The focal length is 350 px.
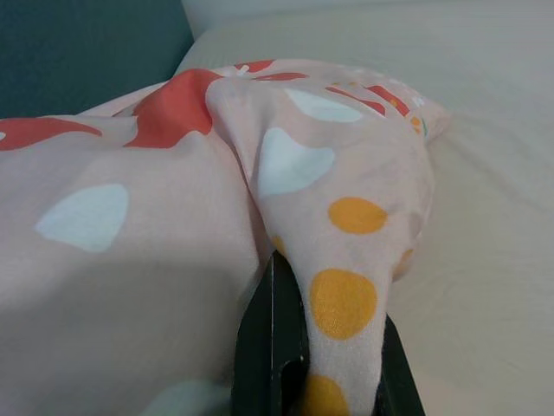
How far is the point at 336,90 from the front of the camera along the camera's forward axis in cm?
18.5

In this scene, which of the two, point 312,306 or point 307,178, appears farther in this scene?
point 307,178

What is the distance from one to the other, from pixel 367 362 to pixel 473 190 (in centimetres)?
36.2

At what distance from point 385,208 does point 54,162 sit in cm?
9.7

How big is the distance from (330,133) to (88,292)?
91 millimetres

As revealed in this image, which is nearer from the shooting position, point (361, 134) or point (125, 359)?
point (125, 359)

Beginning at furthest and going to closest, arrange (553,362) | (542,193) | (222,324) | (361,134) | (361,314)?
(542,193) > (553,362) > (361,134) > (222,324) > (361,314)

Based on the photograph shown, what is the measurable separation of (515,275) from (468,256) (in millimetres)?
40

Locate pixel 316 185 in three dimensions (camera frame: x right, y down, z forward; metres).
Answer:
(0.010, -0.004, 0.101)

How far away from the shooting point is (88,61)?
0.458 m

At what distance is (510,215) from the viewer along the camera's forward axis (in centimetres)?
34.4

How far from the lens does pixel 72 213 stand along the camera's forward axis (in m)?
0.089

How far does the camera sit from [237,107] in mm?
131

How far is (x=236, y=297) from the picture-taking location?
9.1 cm

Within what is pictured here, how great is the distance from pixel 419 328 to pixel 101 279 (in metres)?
0.279

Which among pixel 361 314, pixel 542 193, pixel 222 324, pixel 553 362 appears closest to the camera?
pixel 361 314

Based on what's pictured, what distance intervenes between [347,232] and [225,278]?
0.035 meters

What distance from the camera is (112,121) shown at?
15.4cm

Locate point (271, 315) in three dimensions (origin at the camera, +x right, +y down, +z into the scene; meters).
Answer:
(-0.002, 0.024, 0.073)

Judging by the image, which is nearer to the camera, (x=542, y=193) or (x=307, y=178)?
(x=307, y=178)

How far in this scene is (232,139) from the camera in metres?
0.123

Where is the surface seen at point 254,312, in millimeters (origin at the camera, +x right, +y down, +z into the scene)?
(-6, 24, 74)

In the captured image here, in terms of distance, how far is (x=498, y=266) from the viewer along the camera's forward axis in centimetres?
31.4
